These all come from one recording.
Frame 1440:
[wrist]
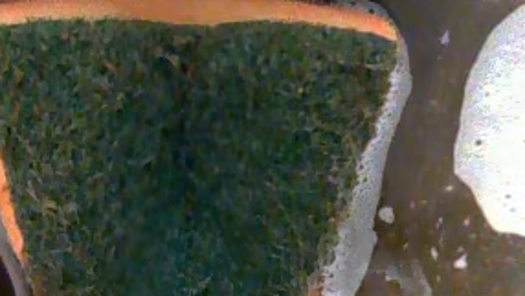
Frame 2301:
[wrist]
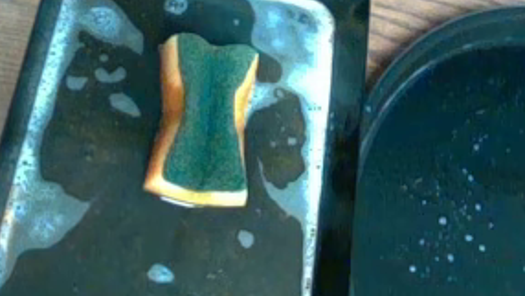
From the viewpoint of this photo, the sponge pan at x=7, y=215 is 0.294 m away.
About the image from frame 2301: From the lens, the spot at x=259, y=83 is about 0.368 m away.
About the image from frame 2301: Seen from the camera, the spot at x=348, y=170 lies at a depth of 0.343 m.
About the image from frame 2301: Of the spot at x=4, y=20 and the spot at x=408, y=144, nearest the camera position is the spot at x=4, y=20.
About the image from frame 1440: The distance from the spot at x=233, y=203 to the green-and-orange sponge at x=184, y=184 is 0.007 m.
